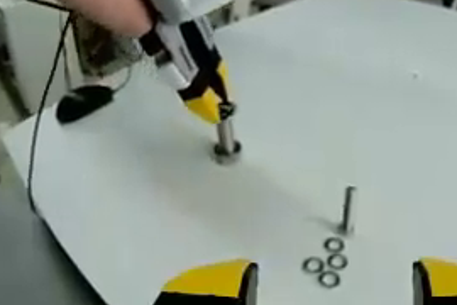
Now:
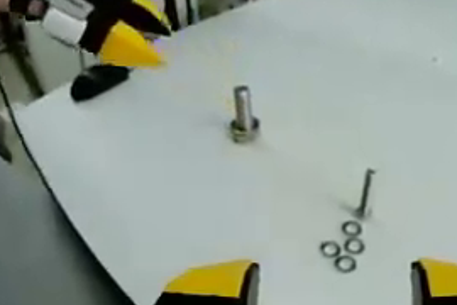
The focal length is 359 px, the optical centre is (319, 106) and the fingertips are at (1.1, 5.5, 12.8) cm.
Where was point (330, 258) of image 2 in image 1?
[313, 273]
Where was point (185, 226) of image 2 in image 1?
[171, 245]
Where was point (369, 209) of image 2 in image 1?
[351, 225]
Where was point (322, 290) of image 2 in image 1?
out of view
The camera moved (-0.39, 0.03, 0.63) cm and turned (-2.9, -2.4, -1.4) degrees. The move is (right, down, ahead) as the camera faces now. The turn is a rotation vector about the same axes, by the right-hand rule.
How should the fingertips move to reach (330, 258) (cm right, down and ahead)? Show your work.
Match in image 1: (313, 273)
Lens distortion: too large to triangulate
Depth ≈ 29.4 cm
Right of the camera ≈ 0.9 cm
Down from the camera ≈ 13.3 cm
Offset = (right, down, depth) − fingertips = (0.9, 13.3, 29.4) − (1.1, 5.5, 12.8) = (-0.2, 7.8, 16.6) cm
Between the fingers? no
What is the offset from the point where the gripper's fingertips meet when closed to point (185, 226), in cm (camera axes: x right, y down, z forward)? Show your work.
Match in image 1: (171, 245)
Lens distortion: too large to triangulate
Depth ≈ 31.2 cm
Right of the camera ≈ -12.8 cm
Down from the camera ≈ 11.4 cm
Offset = (right, down, depth) − fingertips = (-12.8, 11.4, 31.2) − (1.1, 5.5, 12.8) = (-13.9, 5.9, 18.4) cm
Between the fingers? no
